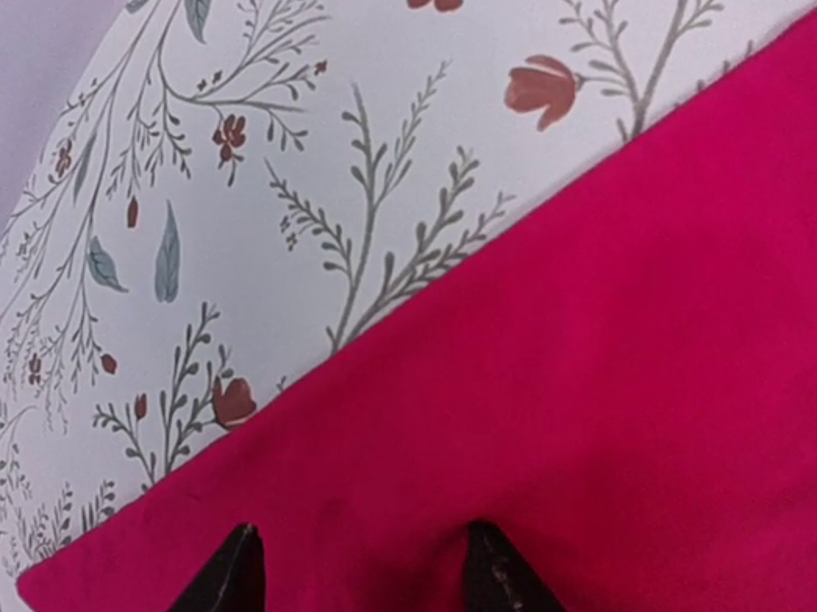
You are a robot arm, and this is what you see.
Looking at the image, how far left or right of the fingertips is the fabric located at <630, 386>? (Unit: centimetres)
right by 4.5 centimetres
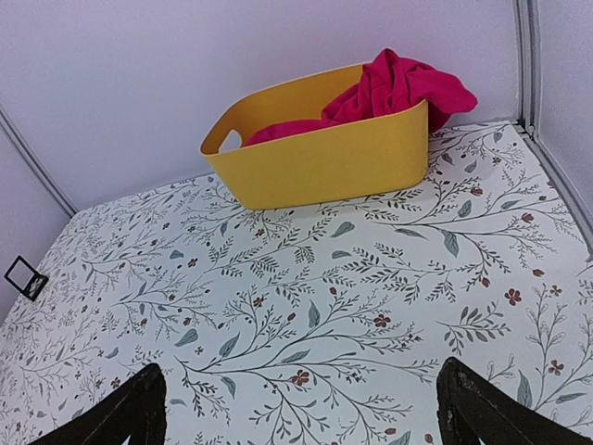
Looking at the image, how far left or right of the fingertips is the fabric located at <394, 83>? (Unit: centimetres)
right by 10.9 centimetres
